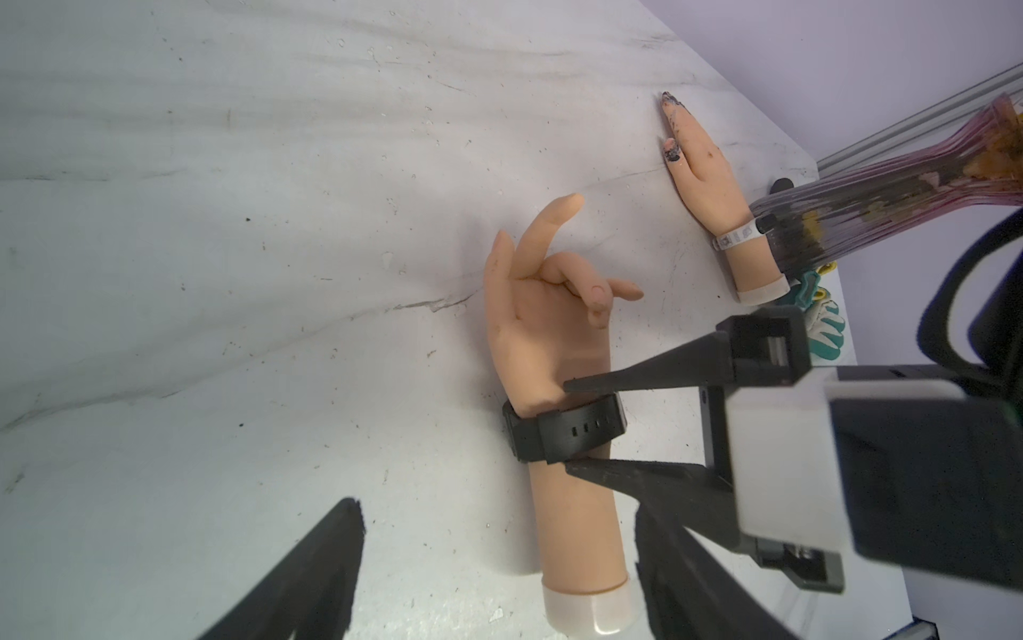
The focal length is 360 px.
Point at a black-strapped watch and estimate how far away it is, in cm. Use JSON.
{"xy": [552, 436], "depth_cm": 19.2}
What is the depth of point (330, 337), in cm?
20.0
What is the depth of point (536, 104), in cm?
32.5
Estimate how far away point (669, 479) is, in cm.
15.9
